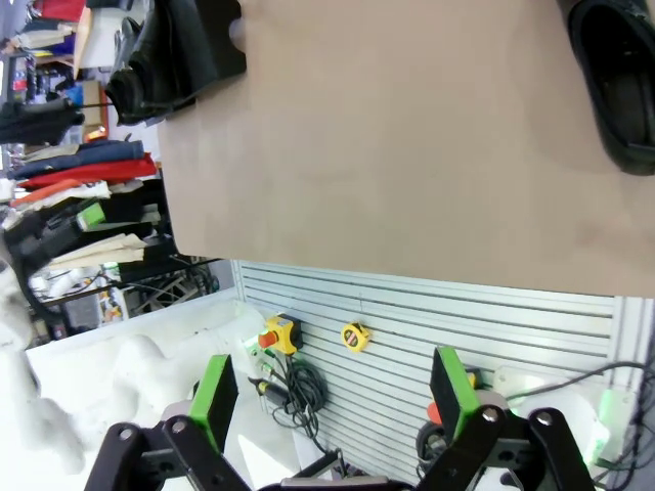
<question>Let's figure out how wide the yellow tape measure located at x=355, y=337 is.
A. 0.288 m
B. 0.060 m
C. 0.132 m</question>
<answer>B. 0.060 m</answer>
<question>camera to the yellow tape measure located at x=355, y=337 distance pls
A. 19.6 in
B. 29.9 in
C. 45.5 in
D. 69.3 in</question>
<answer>B. 29.9 in</answer>
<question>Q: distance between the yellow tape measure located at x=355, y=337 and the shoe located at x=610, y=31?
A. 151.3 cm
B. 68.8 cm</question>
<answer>B. 68.8 cm</answer>
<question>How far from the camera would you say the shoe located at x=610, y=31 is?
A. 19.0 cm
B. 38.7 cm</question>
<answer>A. 19.0 cm</answer>
